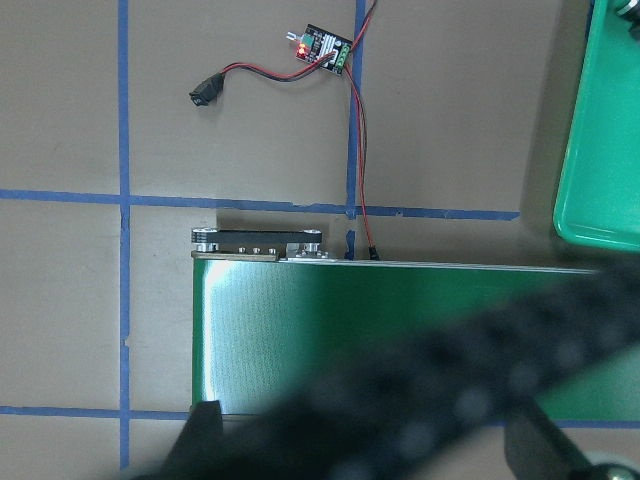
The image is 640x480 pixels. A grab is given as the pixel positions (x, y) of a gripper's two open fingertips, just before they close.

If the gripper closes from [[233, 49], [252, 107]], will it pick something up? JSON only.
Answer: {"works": false, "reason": "misses"}

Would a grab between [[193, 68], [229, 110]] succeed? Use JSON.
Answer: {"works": true}

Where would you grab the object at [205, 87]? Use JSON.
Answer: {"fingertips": [[195, 76], [224, 104]]}

